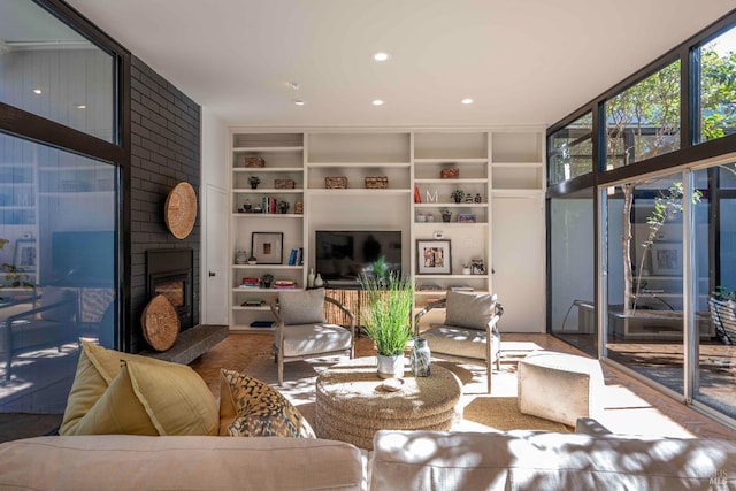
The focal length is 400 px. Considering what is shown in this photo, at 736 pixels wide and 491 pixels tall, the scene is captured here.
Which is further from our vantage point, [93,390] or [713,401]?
[713,401]

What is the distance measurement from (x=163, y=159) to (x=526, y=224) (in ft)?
15.4

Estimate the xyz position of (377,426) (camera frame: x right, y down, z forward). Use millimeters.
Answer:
(53, 979, 2193)

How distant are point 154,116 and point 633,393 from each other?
16.6ft

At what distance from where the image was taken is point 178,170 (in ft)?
14.6

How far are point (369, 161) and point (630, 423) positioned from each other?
4.38 metres

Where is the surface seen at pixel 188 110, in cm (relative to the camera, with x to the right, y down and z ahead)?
(-207, -155, 464)

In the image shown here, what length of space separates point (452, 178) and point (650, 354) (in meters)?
3.12

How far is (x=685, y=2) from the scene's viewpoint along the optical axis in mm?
2729

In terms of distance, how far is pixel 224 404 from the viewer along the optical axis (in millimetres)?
1267

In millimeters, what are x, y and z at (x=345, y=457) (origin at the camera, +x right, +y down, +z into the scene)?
(-48, 452, 864)

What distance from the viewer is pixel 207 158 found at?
5.14m

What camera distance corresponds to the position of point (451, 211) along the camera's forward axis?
5.91 metres

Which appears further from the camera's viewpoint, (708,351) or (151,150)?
(151,150)

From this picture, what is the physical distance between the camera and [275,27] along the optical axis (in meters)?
3.06

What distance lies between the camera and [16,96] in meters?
2.40

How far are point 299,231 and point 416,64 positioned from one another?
10.1ft

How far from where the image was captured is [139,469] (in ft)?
2.72

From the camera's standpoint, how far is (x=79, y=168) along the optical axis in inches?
119

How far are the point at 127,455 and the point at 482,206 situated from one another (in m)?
5.44

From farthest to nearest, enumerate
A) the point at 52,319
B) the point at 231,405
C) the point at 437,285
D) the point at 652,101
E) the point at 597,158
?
the point at 437,285, the point at 597,158, the point at 652,101, the point at 52,319, the point at 231,405

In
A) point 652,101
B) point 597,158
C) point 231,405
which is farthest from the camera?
point 597,158
